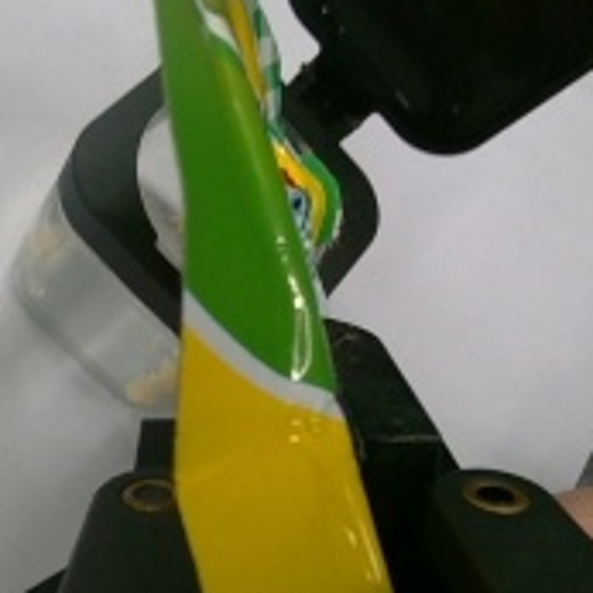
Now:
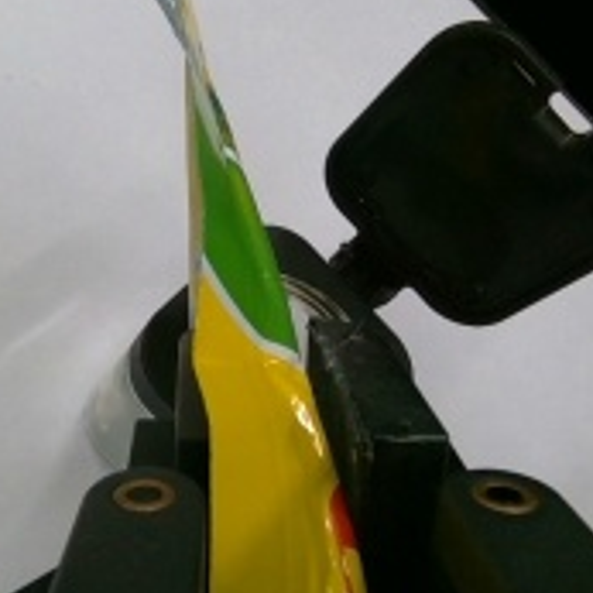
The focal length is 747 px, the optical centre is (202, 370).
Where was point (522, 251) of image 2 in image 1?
[506, 57]
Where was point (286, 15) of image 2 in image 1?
out of view
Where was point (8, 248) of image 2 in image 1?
out of view
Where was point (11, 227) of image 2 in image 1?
out of view
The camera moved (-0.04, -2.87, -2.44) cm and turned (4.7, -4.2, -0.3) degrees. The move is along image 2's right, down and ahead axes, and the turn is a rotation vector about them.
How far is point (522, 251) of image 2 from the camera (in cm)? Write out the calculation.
Same point in image 1: (506, 57)
Lens distortion: small
Corrected for the turn = (506, 57) rotated by (-4.7, 4.2, 0.3) degrees = (563, 120)
Parallax in y = 120 − 251 = -131 px
Pixels from centre = 120 − 370 = -250 px
Depth = (focal length × move down − pixels from centre × move ahead) ÷ parallax = (747 × (-2.87) − (-250) × (-2.44)) ÷ (-131) = (-2143.89 − 610) ÷ (-131) = -2753.89 ÷ (-131) = 21.0 cm
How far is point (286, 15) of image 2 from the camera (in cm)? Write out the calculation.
Same point in image 1: out of view, so can't triangulate
Estimated depth ≈ 37.3 cm
